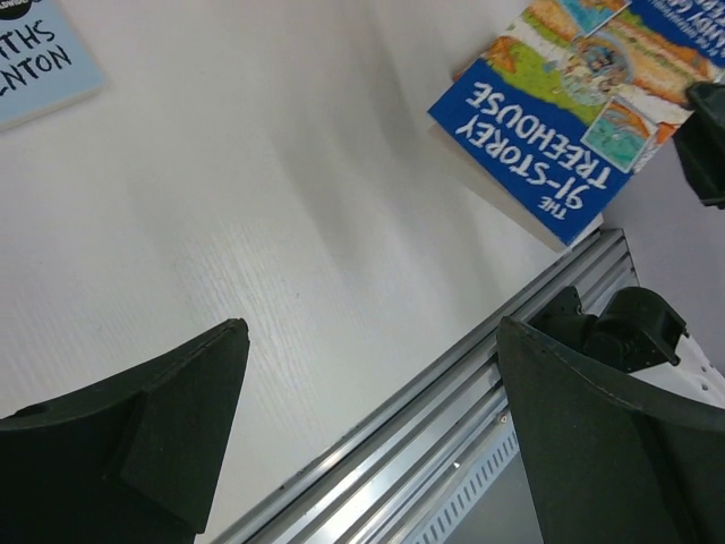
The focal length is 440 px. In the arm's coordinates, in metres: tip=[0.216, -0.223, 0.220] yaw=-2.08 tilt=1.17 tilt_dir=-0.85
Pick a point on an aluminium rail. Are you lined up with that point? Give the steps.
Aluminium rail: at (453, 387)
Spot straight below the gripper: (194, 341)
Offset right in the image ≈ 0.269 m
Offset up in the image ≈ -0.043 m
Image right, in the arm's axes = (cos(yaw), sin(yaw)) = (cos(-2.08), sin(-2.08)) = (-0.487, -0.873)
Image up, in the arm's axes = (-sin(yaw), cos(yaw)) = (0.873, -0.487)
Move = offset right × image right + offset up × image up = 0.269 × (-0.487, -0.873) + (-0.043) × (0.873, -0.487) = (-0.169, -0.214) m
Target = tip + move = (0.216, -0.223) + (-0.169, -0.214) = (0.047, -0.437) m
Distance to move = √((-0.169)² + (-0.214)²) = 0.273 m
Lined up (within 0.02 m)? 0.273 ≥ 0.02, so no
